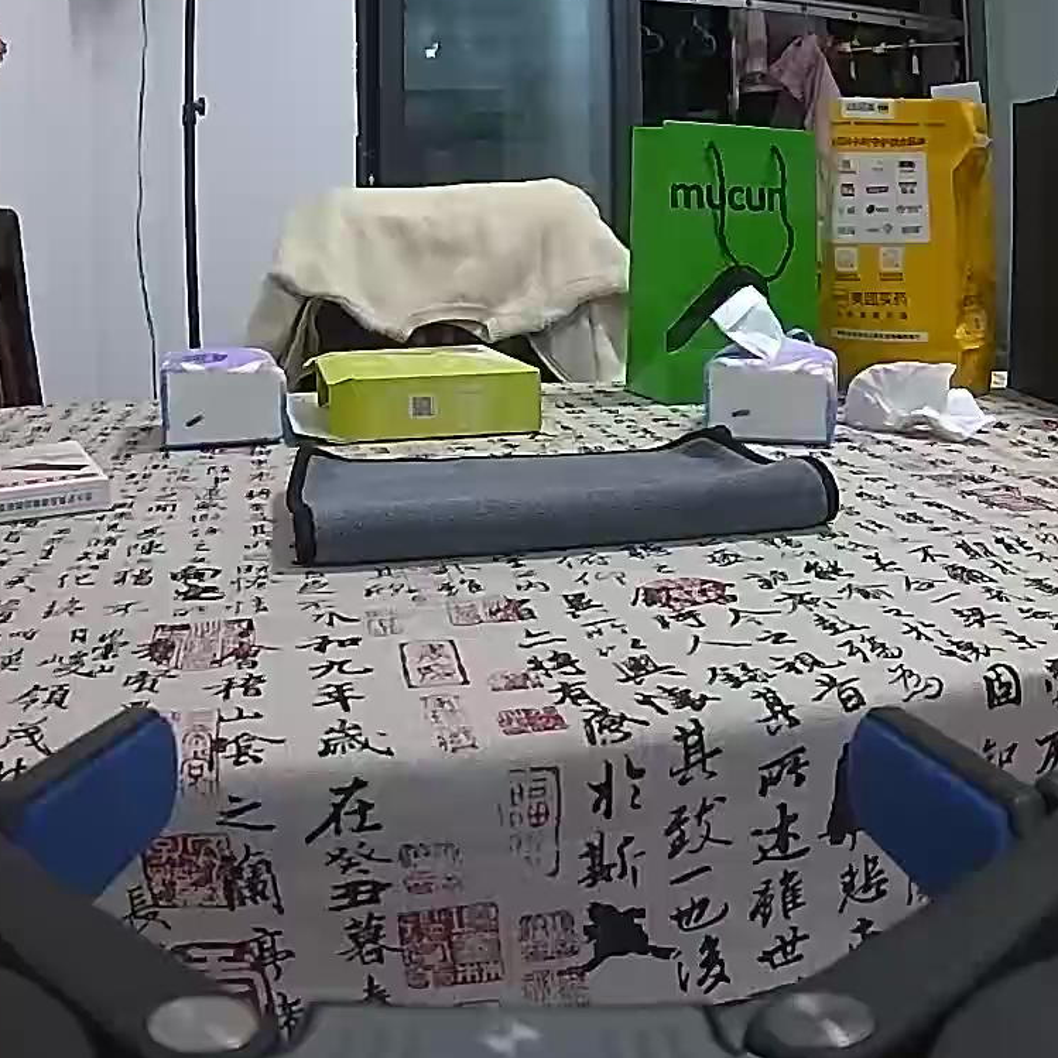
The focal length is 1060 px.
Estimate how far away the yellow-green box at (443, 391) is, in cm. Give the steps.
Real size ~ 17.7 cm
Endpoints: (318, 398), (540, 386)
Apparent size = sqrt((540 - 318)**2 + (398 - 386)**2) = 222 px
Distance = focal length * real size / apparent size = 1060 * 17.7 / 222 = 84.5 cm
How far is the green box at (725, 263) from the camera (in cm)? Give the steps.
Real size ~ 18.5 cm
Endpoints: (632, 261), (817, 266)
Apparent size = sqrt((817 - 632)**2 + (266 - 261)**2) = 185 px
Distance = focal length * real size / apparent size = 1060 * 18.5 / 185 = 106.0 cm
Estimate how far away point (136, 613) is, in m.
0.447
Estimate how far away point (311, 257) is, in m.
1.703
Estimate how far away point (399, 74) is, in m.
2.369
